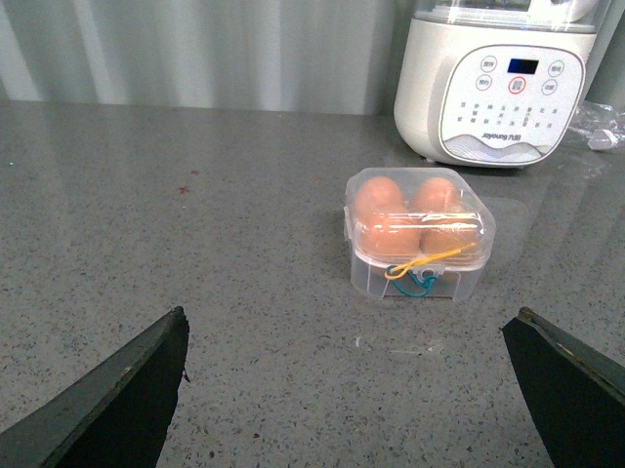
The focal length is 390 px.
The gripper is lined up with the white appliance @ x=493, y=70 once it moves 19 centimeters right and 2 centimeters up.
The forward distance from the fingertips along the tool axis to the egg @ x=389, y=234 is 15 centimeters.
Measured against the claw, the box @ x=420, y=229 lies right.
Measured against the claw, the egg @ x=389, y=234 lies right.
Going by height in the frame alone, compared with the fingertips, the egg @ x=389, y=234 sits higher.
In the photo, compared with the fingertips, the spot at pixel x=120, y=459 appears lower.
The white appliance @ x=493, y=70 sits 42 centimeters from the camera.
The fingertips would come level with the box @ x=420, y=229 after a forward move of 15 centimeters.
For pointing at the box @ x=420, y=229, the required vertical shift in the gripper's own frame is down.
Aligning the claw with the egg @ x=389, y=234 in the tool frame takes 4 centimeters right and 6 centimeters down.
